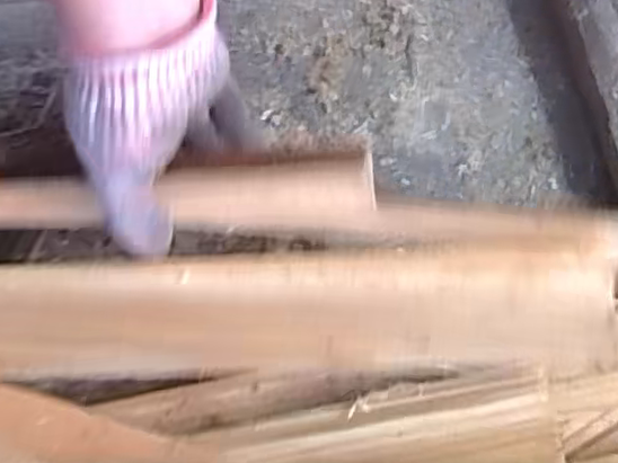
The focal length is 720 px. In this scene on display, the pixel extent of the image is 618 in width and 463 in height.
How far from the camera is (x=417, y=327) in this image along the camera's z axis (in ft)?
1.306

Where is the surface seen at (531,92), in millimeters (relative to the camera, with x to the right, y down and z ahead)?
(170, -105, 521)

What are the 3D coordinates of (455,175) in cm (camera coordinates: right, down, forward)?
(10.8, -4.2, 51.1)

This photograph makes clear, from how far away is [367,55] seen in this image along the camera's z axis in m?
0.529

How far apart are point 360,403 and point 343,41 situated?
0.261 metres

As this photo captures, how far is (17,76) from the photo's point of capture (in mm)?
533

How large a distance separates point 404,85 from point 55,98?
24.7 cm

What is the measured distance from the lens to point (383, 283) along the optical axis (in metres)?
0.406

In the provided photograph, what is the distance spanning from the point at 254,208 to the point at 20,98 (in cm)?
22.3

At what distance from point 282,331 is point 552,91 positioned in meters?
0.273

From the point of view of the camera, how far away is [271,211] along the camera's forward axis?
408mm

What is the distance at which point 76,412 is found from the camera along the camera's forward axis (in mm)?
454

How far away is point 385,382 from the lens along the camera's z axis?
43.7cm

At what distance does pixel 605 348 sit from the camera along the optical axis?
37.2 centimetres

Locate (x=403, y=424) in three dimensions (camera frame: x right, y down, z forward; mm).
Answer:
(57, 109, 429)

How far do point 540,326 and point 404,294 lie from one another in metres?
0.076

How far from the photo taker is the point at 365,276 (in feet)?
1.342

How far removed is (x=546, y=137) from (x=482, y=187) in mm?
64
